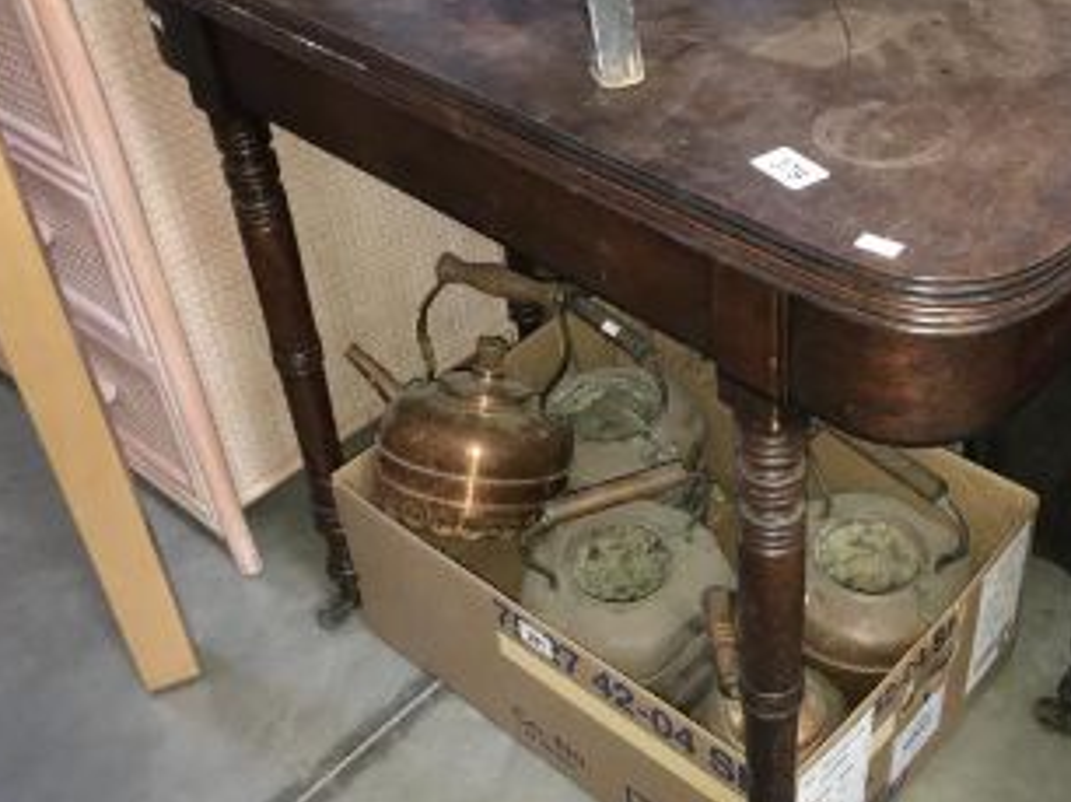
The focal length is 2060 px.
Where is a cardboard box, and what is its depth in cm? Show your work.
Pixel: (649, 726)
Edges: (369, 621), (978, 684)
Size in the image = sqrt((978 - 369)^2 + (684 - 621)^2) = 612 px
Real size: about 52.8 cm
Distance from the camera = focal length * real size / size in the image = 2060 * 52.8 / 612 = 177.7 cm
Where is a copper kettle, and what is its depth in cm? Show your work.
Pixel: (481, 436)
Edges: (355, 344), (551, 520)
Size in the image = sqrt((551 - 355)^2 + (520 - 344)^2) = 263 px
Real size: about 23.1 cm
Distance from the camera = focal length * real size / size in the image = 2060 * 23.1 / 263 = 180.9 cm
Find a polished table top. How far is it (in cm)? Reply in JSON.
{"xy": [666, 190], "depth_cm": 128.5}
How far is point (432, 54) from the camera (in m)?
1.399
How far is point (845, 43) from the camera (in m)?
1.409
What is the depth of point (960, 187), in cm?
127.7
